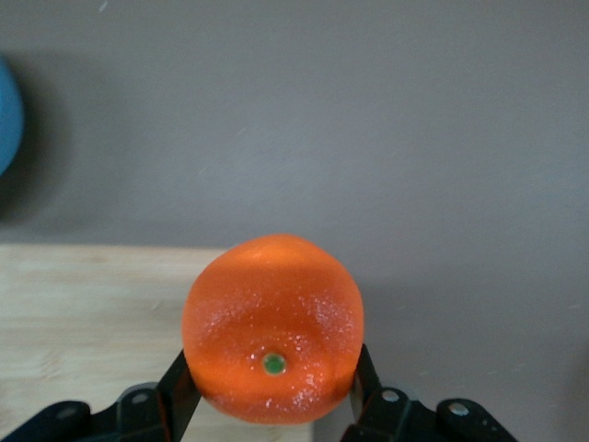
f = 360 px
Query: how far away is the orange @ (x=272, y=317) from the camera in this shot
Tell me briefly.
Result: The estimated depth of the orange @ (x=272, y=317) from the camera is 11.9 centimeters.
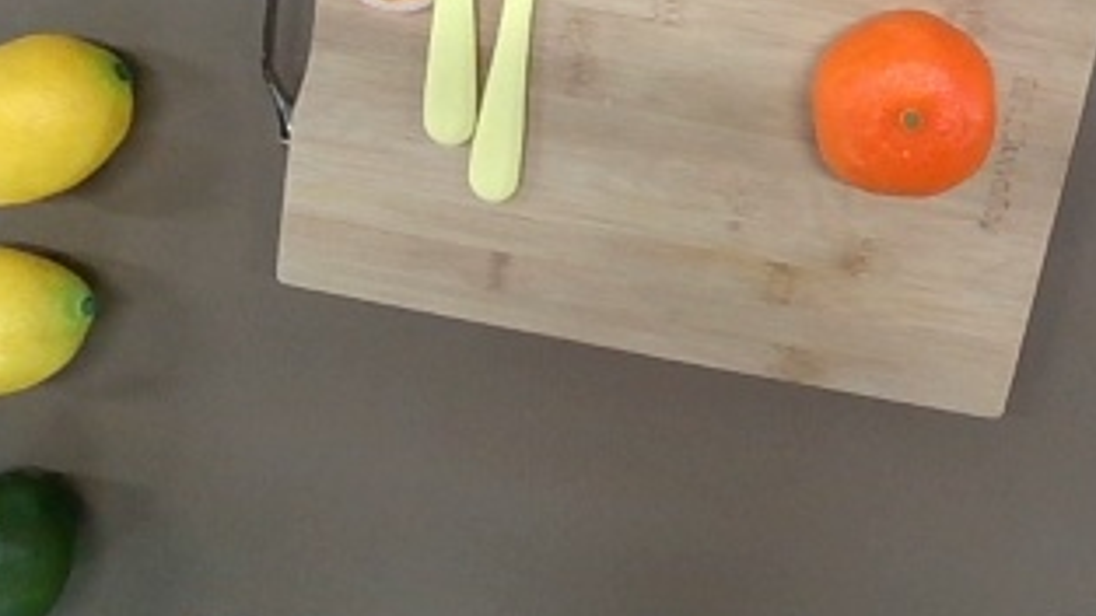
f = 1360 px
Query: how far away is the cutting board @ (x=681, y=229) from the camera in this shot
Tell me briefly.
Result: The estimated depth of the cutting board @ (x=681, y=229) from the camera is 58.8 centimeters.
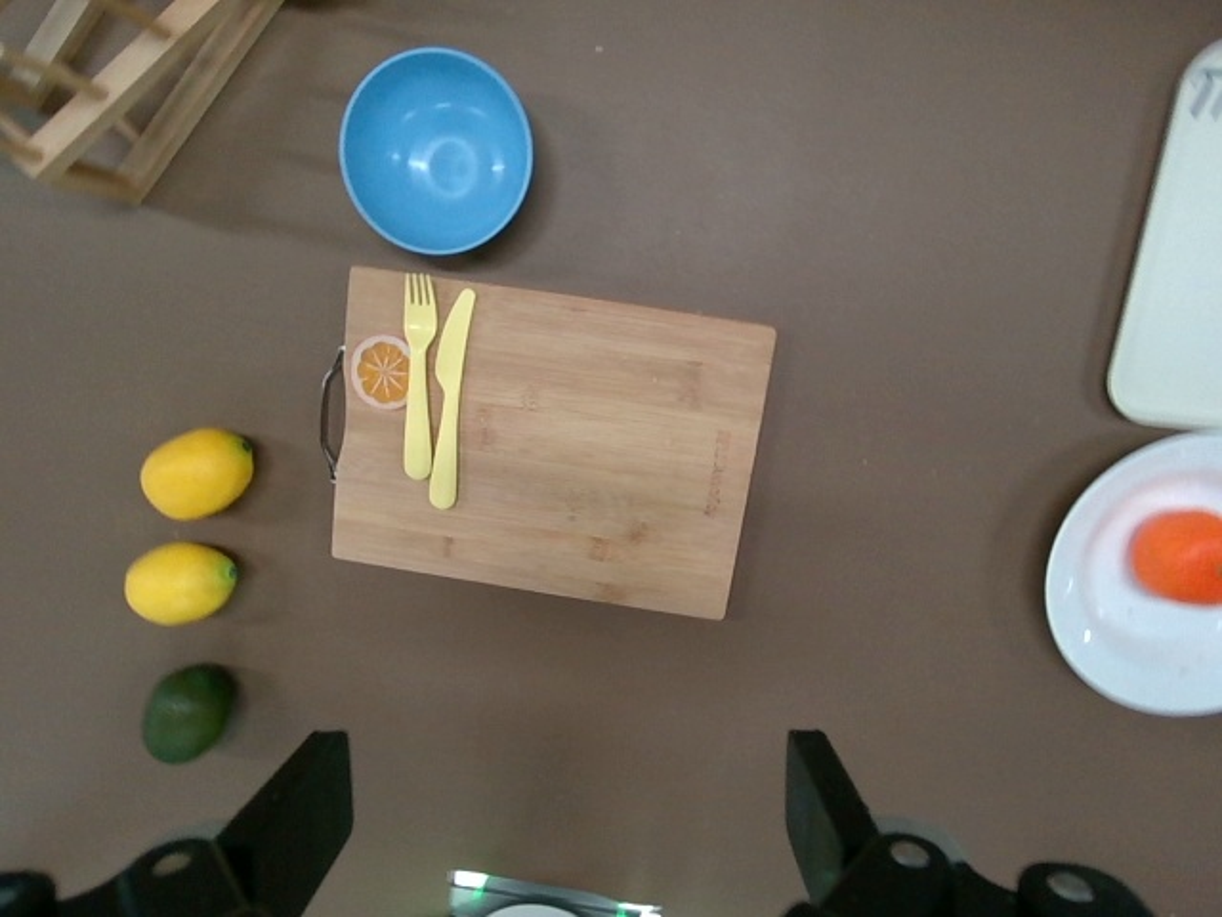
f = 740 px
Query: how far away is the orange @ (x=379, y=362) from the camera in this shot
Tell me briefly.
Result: The estimated depth of the orange @ (x=379, y=362) from the camera is 57.3 centimeters.
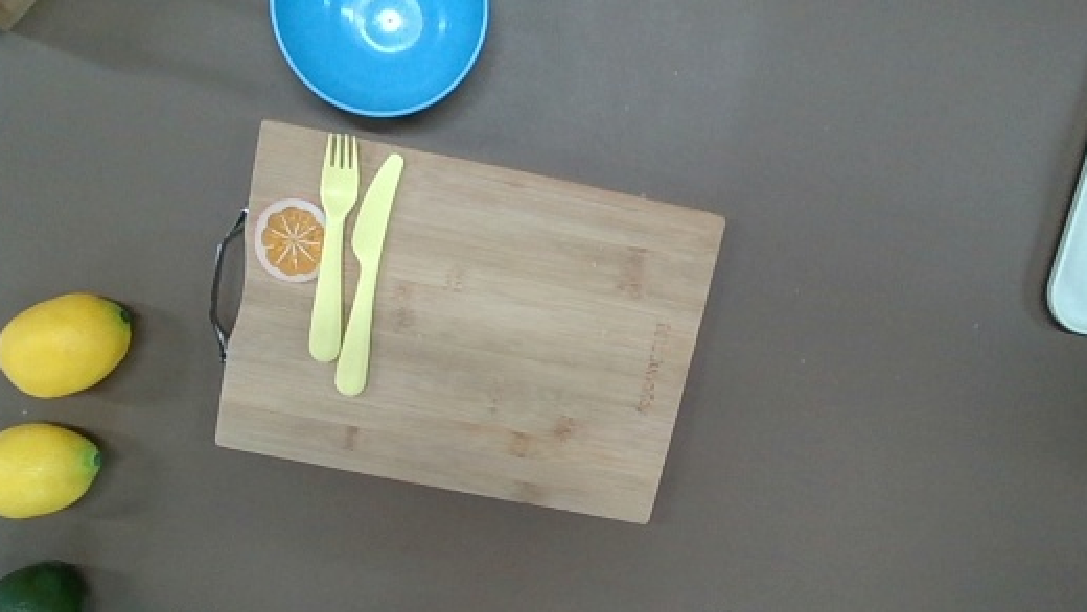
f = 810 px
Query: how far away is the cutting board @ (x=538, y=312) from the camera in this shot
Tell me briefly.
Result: The estimated depth of the cutting board @ (x=538, y=312) from the camera is 57.9 centimeters.
